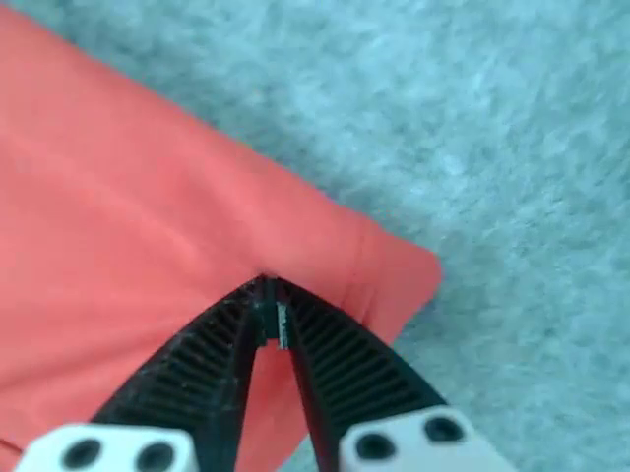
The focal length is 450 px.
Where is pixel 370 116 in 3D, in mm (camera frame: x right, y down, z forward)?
(14, -27, 105)

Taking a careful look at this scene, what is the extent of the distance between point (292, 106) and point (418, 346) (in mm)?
76

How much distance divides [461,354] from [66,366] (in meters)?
0.120

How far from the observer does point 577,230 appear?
120mm

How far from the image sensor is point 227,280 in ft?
0.439

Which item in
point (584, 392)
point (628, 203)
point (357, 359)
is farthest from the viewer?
point (584, 392)

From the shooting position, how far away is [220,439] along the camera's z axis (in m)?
0.087

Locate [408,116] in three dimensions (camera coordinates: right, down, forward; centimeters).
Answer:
(2.3, -2.7, 10.5)

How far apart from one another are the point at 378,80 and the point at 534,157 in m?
0.044

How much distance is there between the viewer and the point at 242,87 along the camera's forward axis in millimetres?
103

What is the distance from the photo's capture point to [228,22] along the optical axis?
9.8cm

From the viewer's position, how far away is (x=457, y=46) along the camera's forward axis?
0.329ft

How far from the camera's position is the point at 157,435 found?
0.075 m

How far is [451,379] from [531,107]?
0.263 ft

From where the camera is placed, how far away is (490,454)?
0.074 m

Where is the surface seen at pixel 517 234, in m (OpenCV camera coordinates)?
(0.055, 0.001, 0.119)

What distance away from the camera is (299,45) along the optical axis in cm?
9.9

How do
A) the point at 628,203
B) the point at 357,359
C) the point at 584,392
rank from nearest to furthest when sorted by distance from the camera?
the point at 357,359
the point at 628,203
the point at 584,392

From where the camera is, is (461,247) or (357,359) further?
(461,247)

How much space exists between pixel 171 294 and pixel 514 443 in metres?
0.121

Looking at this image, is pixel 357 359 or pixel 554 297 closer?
pixel 357 359

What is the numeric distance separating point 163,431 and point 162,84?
73 mm
